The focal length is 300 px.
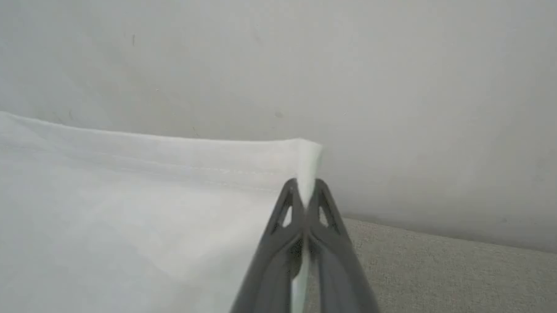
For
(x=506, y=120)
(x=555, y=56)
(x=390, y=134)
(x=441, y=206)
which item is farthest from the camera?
(x=441, y=206)

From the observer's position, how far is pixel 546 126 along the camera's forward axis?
24.5 cm

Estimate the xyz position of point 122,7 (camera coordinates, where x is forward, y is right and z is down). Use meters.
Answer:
(0.294, -0.147, -0.141)

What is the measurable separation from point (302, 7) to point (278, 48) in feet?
0.148

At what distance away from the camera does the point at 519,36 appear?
203mm

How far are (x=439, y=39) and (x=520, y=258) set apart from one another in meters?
0.209

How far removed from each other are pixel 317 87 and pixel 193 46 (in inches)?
4.99

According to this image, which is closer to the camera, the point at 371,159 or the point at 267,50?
the point at 267,50

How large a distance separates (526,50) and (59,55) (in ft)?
1.558

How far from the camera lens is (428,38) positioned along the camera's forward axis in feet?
0.741

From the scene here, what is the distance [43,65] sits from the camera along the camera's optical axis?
39.4 centimetres

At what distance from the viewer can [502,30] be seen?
8.05 inches

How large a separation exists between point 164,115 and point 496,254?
15.43 inches

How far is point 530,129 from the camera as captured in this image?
252 mm

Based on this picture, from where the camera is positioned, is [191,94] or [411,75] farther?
[191,94]

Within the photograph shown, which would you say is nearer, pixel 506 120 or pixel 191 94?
pixel 506 120

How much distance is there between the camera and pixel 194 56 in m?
0.311

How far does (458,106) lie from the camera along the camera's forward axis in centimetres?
26.0

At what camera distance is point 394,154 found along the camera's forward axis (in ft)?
1.063

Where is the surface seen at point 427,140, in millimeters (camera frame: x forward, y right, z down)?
(297, 151, -16)

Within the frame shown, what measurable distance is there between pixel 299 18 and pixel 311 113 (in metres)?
0.100

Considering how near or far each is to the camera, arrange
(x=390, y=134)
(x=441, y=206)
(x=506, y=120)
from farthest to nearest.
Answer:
(x=441, y=206)
(x=390, y=134)
(x=506, y=120)

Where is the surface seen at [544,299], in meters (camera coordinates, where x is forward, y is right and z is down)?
(0.222, 0.214, 0.116)
